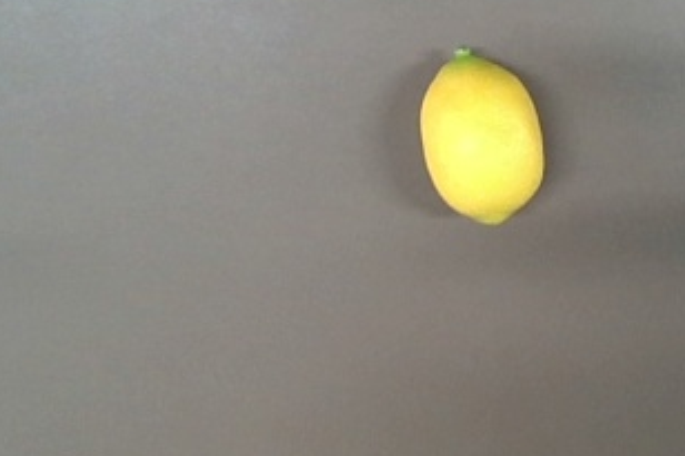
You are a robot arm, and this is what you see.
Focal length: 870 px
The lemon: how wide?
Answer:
My estimate is 6.1 centimeters.
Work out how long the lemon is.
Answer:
I make the lemon about 9.2 centimeters.
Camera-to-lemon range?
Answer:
That's 43.5 centimeters.
